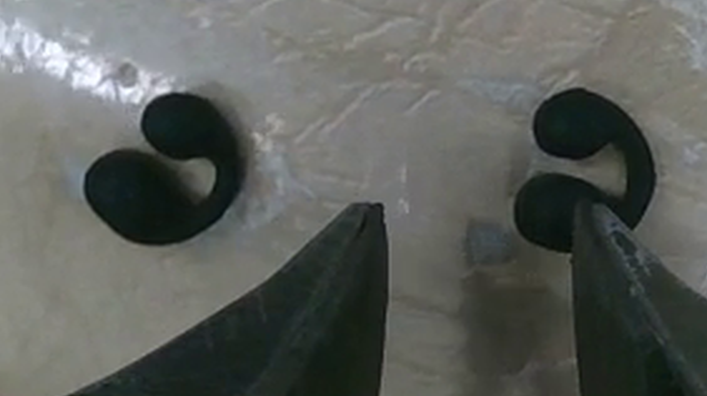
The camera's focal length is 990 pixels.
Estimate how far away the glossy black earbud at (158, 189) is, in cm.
16.6
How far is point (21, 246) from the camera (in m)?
0.182
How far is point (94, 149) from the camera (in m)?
0.178
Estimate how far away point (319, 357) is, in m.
0.088
